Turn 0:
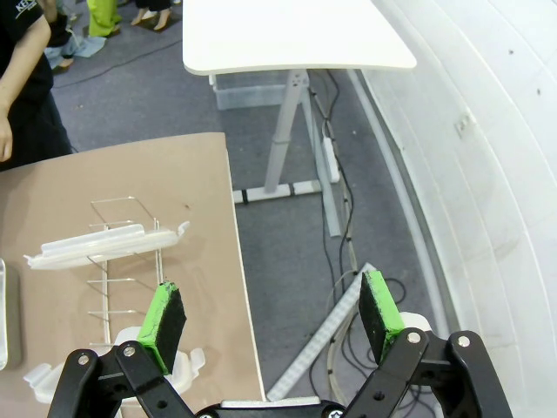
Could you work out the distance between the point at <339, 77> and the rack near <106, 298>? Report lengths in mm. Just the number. 1936
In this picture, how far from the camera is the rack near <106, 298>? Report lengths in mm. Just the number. 413
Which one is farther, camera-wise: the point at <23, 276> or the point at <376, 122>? point at <376, 122>
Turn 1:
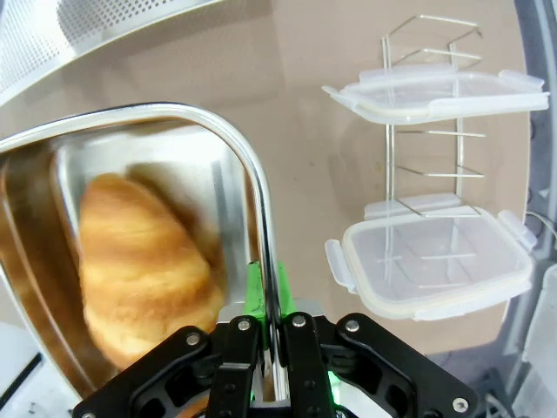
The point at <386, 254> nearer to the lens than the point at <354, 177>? Yes
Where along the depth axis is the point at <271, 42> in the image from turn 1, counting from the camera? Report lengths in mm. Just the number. 331
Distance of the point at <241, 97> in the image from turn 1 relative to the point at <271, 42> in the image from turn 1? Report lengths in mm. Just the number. 76
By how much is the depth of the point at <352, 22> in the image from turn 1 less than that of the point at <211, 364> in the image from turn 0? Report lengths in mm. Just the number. 84
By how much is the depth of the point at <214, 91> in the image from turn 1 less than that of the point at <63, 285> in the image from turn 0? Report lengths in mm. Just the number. 57
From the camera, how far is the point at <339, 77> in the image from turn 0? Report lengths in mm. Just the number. 1920
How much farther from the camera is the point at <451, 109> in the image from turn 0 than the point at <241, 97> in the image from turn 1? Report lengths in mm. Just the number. 819
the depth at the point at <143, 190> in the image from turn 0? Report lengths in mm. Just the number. 489
